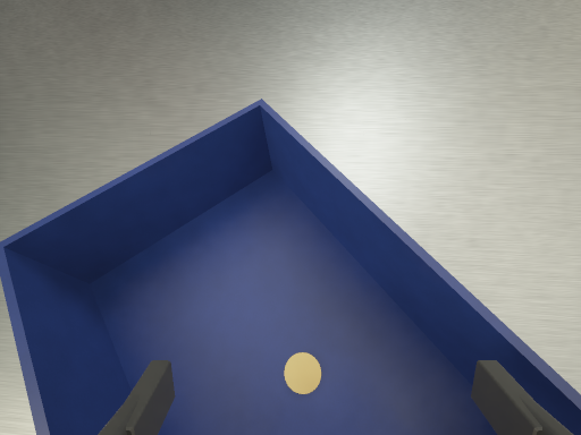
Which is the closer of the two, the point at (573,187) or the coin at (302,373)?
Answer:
coin at (302,373)
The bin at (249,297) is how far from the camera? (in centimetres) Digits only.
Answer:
20
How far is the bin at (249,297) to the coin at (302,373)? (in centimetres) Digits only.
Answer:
6
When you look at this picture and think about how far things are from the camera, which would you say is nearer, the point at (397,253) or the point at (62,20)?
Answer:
point at (397,253)
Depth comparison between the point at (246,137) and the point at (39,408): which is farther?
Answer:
point at (246,137)
